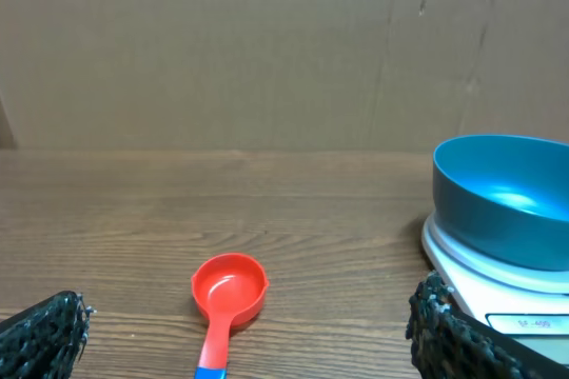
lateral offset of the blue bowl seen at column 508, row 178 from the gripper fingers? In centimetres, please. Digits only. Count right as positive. 28.3
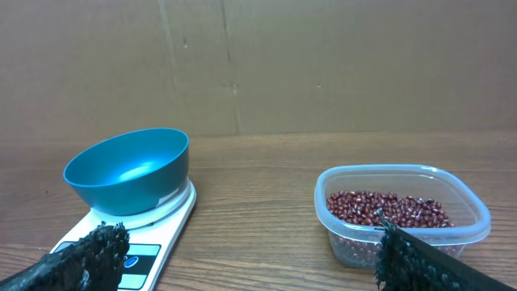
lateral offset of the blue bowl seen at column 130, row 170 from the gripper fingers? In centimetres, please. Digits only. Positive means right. -21.3
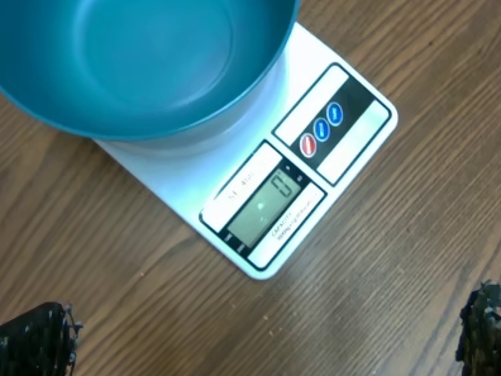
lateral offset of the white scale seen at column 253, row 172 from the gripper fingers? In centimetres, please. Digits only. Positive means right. -1.1
